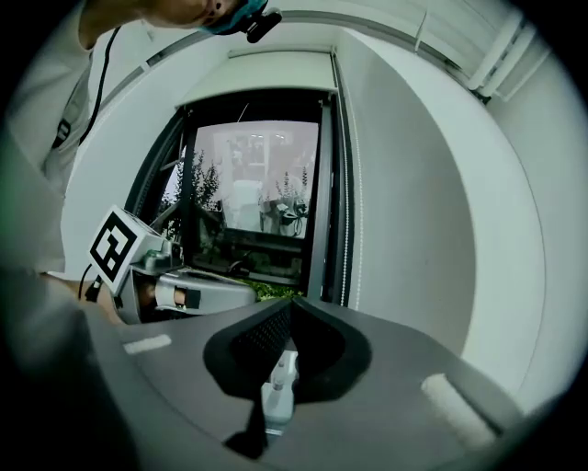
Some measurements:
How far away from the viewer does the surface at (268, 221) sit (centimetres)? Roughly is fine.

63 cm.

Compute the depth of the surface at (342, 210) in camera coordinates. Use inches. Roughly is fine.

11 in.

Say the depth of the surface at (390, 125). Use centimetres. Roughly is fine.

14 cm.

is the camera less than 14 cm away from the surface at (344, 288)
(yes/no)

No.

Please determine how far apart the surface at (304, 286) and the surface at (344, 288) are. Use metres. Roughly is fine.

0.44 m.

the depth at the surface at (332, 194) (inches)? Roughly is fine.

14 in.

